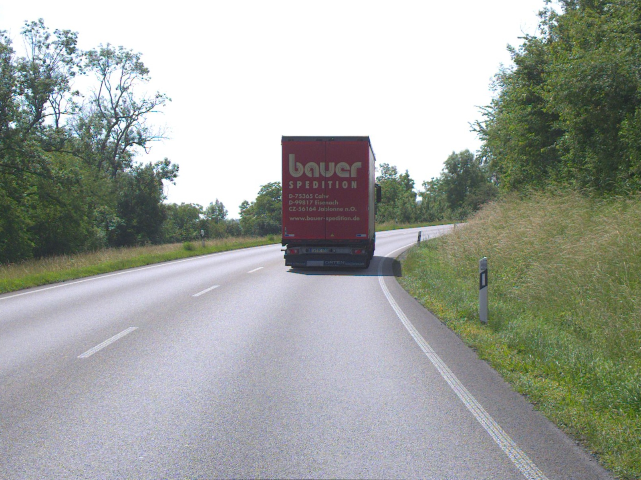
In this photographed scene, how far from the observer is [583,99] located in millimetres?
33592

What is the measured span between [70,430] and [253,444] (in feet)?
4.90

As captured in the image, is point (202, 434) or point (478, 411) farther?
point (478, 411)

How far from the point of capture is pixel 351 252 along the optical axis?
129 feet

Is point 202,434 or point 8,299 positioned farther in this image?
point 8,299

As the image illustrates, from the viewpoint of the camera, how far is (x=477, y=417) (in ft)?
35.3

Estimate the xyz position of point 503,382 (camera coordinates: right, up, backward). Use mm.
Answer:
(1740, -1341, -13062)

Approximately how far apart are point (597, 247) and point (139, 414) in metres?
14.6

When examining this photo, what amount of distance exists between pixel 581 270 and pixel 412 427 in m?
14.5

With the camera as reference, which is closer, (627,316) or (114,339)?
(114,339)

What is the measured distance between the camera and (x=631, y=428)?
33.3 feet

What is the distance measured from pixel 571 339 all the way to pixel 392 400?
618 centimetres

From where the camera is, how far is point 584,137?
1504 inches

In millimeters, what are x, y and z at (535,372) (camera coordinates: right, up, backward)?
(2160, -1320, -13837)

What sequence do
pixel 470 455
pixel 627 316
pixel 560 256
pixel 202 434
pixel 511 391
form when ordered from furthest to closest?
pixel 560 256 → pixel 627 316 → pixel 511 391 → pixel 202 434 → pixel 470 455

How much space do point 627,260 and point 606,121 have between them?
39.8ft

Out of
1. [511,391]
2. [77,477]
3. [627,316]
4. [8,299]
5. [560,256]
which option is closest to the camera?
[77,477]

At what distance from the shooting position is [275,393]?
12011 millimetres

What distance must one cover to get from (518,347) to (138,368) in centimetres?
475

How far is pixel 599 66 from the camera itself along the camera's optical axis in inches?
1188

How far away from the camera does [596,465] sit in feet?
28.4

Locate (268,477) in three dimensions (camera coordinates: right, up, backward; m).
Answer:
(-0.31, -1.40, -8.15)

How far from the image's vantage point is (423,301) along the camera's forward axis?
25.8 meters
